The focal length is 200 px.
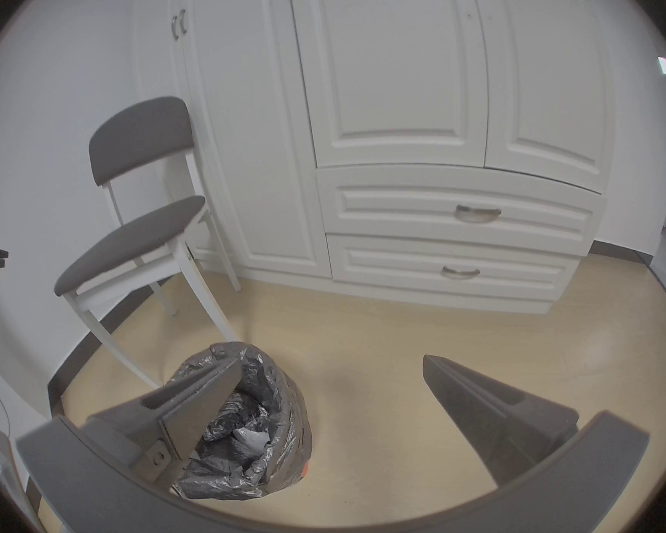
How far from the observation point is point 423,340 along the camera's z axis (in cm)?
52.9

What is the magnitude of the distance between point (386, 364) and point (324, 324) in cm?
23.2

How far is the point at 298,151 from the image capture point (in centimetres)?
45.8

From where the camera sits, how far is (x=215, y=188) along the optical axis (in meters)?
0.606

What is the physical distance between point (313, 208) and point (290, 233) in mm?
127

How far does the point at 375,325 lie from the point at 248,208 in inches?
22.28

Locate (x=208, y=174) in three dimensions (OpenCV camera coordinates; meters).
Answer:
(-0.435, -0.322, 0.579)

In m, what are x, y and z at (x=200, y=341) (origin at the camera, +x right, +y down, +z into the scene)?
(-0.471, 0.270, 0.598)

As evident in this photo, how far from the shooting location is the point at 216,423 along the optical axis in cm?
24.1

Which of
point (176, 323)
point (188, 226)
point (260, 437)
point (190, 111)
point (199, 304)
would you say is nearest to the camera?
point (260, 437)

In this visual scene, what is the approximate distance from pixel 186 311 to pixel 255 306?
340mm

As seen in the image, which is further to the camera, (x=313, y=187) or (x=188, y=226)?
(x=313, y=187)

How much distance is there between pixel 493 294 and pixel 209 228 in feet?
3.210

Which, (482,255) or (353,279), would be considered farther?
(353,279)

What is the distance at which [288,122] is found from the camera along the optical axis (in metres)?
0.416

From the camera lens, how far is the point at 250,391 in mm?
311

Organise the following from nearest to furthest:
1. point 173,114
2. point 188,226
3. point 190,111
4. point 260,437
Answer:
point 260,437
point 188,226
point 173,114
point 190,111

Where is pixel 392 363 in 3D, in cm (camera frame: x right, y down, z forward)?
(16.1, 26.0, 48.9)

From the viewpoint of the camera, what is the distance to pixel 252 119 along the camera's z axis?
431 millimetres

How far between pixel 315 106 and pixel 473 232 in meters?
0.480

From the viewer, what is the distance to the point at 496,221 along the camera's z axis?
0.385 metres

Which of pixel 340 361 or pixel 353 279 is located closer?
pixel 340 361

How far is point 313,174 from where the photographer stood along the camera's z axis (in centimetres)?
48.4
